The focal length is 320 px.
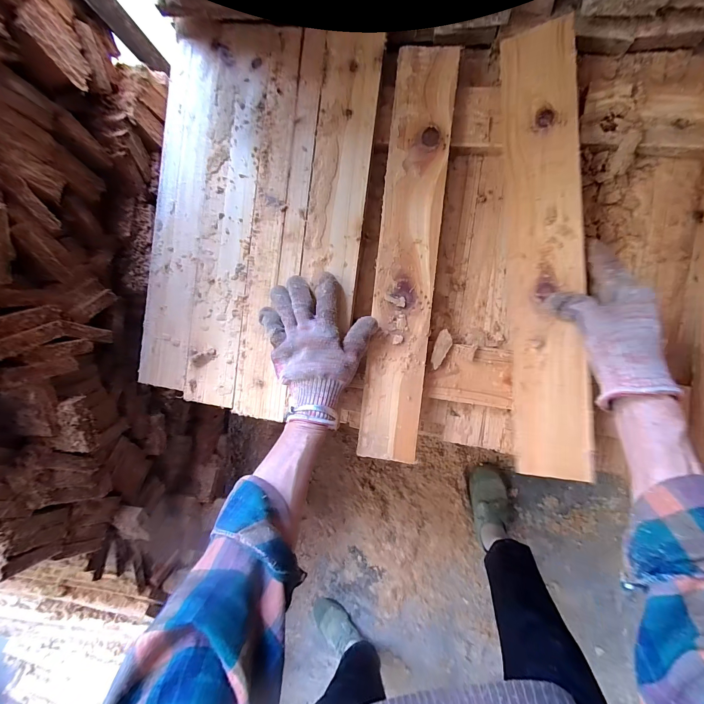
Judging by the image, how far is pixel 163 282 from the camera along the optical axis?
17.54 inches

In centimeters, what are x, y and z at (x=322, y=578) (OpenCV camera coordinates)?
(-8.7, 67.8, 96.4)

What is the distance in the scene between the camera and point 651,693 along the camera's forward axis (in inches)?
8.13

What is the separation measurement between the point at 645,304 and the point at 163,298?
21.64 inches

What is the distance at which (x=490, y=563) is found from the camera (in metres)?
0.738

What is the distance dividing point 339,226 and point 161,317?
277 millimetres

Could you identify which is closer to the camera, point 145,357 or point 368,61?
point 368,61

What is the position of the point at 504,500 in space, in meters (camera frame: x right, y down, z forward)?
(0.408, 0.398, 0.864)

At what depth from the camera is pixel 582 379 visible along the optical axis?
343 millimetres

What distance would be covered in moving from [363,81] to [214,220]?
0.831ft

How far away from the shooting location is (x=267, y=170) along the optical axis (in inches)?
16.49

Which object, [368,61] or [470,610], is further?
[470,610]

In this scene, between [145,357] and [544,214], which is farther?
[145,357]

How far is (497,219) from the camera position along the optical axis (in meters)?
0.409

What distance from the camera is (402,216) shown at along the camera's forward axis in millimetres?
392

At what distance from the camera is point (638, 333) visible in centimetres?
27.9

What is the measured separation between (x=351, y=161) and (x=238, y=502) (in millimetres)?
397

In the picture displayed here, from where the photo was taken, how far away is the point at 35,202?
379mm

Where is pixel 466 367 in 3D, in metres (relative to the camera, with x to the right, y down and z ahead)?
(0.143, 0.020, 0.402)

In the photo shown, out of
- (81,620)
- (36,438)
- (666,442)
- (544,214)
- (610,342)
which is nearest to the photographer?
(666,442)

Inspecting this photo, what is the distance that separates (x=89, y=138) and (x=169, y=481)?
2.085 ft

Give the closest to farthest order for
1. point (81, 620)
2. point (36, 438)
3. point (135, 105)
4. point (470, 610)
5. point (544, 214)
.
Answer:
point (544, 214)
point (36, 438)
point (135, 105)
point (81, 620)
point (470, 610)

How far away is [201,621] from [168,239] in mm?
434
